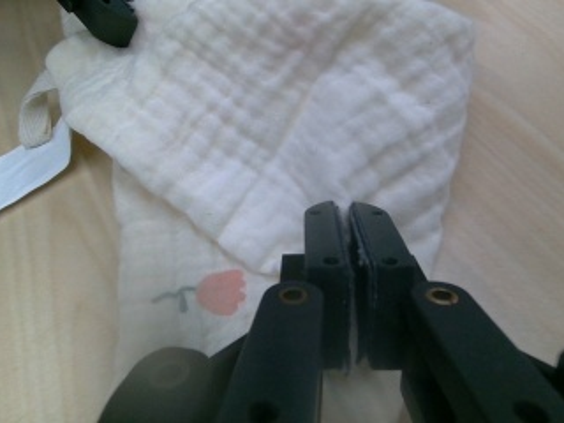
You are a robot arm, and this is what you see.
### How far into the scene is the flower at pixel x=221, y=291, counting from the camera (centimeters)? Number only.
9.4

